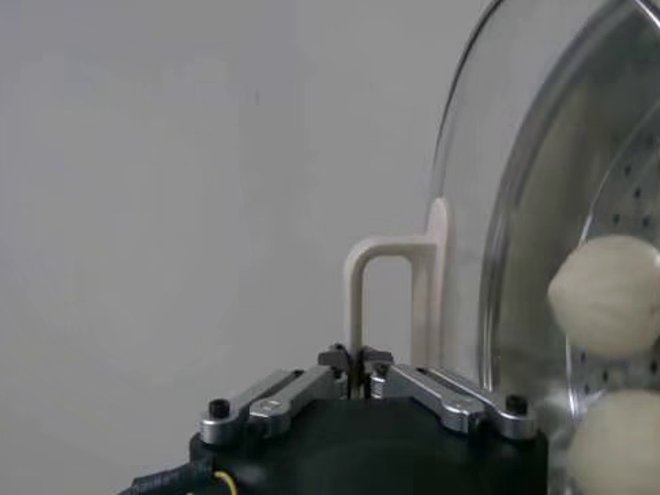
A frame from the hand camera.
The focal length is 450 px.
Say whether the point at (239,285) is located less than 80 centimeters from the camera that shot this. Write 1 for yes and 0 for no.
1

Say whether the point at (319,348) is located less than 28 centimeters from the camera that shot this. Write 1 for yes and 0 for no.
0

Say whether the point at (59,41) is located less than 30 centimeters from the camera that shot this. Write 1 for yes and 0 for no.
0

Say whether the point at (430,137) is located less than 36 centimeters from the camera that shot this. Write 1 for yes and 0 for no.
0

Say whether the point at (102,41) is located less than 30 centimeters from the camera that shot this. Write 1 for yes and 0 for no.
0

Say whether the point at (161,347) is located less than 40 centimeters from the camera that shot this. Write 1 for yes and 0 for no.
0

